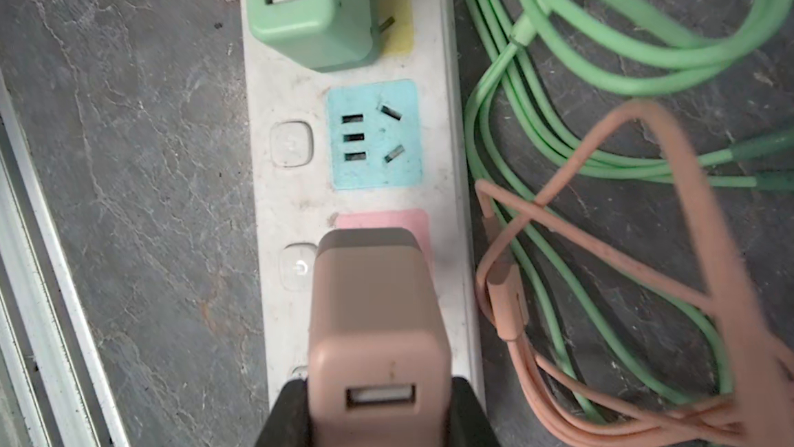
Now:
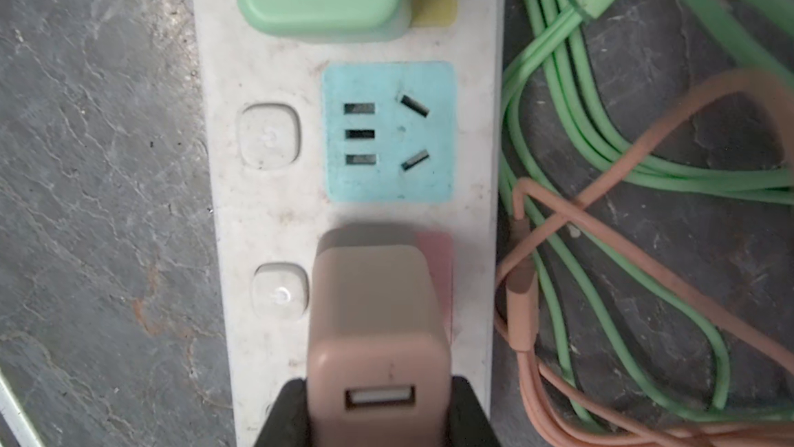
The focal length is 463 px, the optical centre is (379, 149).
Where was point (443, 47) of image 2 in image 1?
[407, 68]
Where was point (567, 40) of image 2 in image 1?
[517, 64]
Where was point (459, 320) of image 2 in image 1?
[439, 286]
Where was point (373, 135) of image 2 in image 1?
[363, 137]
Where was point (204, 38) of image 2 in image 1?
[250, 81]
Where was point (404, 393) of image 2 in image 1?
moved
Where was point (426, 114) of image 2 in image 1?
[399, 118]
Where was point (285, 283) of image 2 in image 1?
[303, 256]
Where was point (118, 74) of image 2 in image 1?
[201, 125]
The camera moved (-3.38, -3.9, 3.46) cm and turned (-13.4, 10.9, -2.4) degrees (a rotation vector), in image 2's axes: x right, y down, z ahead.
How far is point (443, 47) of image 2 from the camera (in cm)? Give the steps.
In image 1: (407, 68)
Lens distortion: small
Without the rotation = (407, 68) rotated by (13.4, -10.9, 2.4) degrees = (323, -52)
Shift in x = 323 - 443 = -120 px
Pixels from centre = 323 - 379 = -56 px
Depth = (focal length · move right - pixels from centre · move ahead) / shift = (463 · (-3.38) - (-56) · 3.46) / (-120) = (-1564.94 - (-193.76)) / (-120) = -1371.18 / (-120) = 11.4 cm
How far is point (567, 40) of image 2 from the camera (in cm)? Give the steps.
In image 1: (517, 64)
Lens distortion: small
Without the rotation = (517, 64) rotated by (13.4, -10.9, 2.4) degrees = (437, -45)
Shift in x = 437 - 567 = -130 px
Pixels from centre = 437 - 379 = 58 px
Depth = (focal length · move right - pixels from centre · move ahead) / shift = (463 · (-3.38) - 58 · 3.46) / (-130) = (-1564.94 - 200.68) / (-130) = -1765.62 / (-130) = 13.6 cm
